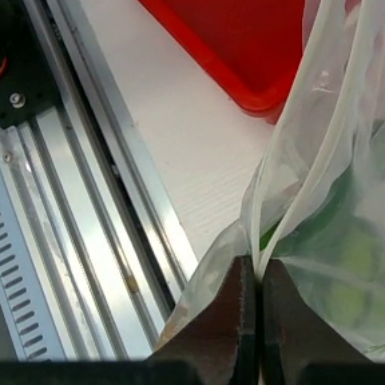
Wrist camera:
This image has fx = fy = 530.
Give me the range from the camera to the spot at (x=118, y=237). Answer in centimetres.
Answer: 45.9 cm
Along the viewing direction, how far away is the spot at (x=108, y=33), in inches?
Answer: 20.3 in
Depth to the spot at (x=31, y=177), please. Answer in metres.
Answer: 0.497 m
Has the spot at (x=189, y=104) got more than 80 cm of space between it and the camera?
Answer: no
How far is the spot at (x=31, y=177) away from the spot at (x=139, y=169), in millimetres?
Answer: 102 mm
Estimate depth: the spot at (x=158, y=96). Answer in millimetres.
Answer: 482 mm
